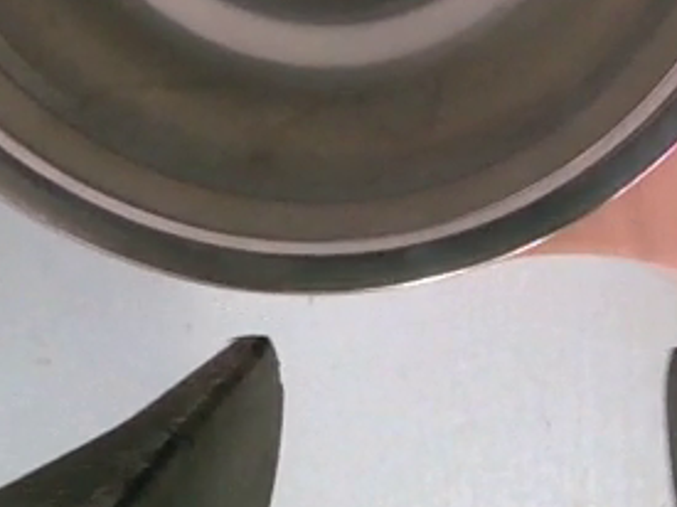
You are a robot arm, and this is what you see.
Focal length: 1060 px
Query: Point column 146, row 131 or point column 350, row 323: which one is nearer the camera?
Result: point column 146, row 131
Query: Checking: how far is point column 446, row 294 from my camera right now? Roughly is fine. Say it as you would aloud.
Result: twenty-one centimetres
Query: Does point column 242, row 124 fall at a range of less than 30 centimetres from the camera? Write 1 for yes and 0 for no.
Result: 1
Query: How far away from the viewer does point column 380, row 20 sit? Roughly is fine. Say it as you would aloud.
Result: eighteen centimetres
Query: what depth is point column 299, row 116 at
Roughly is fine. Say it as you would aloud.
Result: seventeen centimetres
Query: distance point column 146, row 131 and point column 446, row 294
Roughly is fine. Say it as you would aloud.
Result: seven centimetres
